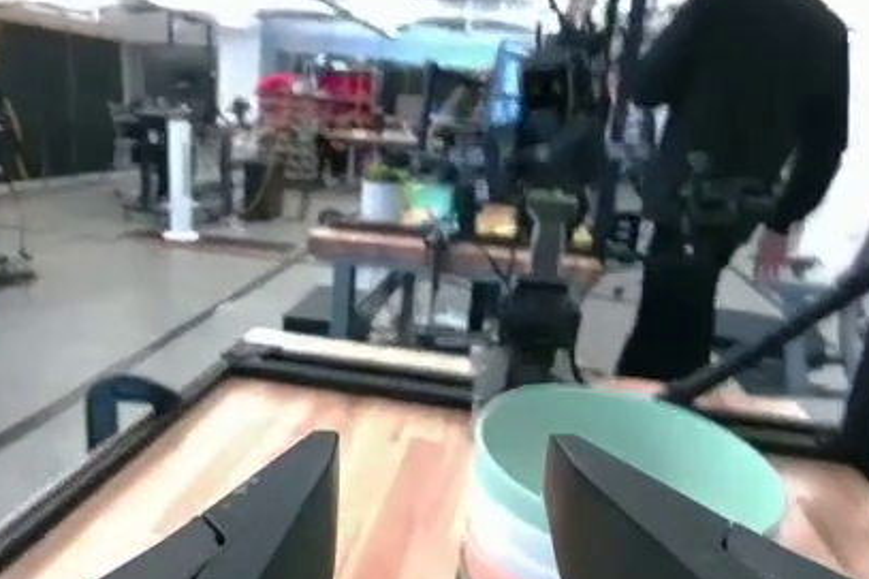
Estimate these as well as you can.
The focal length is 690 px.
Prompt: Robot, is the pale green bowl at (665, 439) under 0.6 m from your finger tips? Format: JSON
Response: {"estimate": true}

